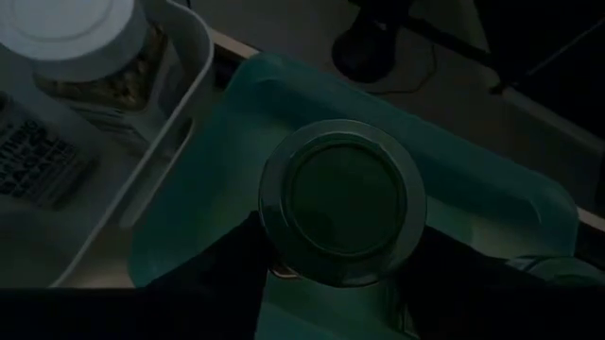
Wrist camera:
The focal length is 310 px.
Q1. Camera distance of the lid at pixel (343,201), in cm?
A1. Roughly 8.0 cm.

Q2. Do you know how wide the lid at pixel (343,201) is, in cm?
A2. Roughly 4.4 cm.

